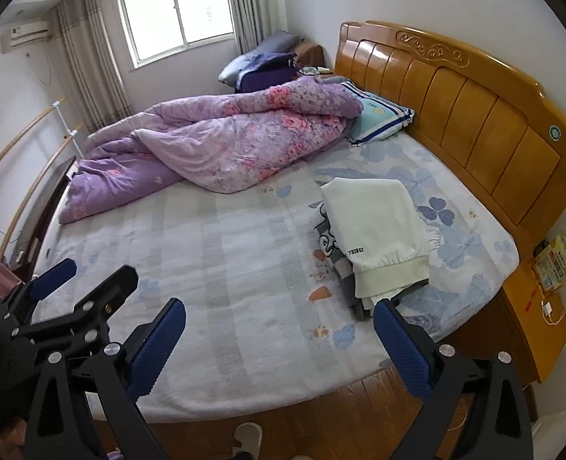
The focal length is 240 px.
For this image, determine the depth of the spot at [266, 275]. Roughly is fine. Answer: 65 centimeters.
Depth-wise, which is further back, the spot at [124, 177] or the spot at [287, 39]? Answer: The spot at [287, 39].
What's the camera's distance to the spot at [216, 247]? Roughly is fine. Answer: 73 centimeters.
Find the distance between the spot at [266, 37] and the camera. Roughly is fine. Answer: 229 centimeters.
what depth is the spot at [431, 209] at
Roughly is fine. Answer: 75 centimeters.
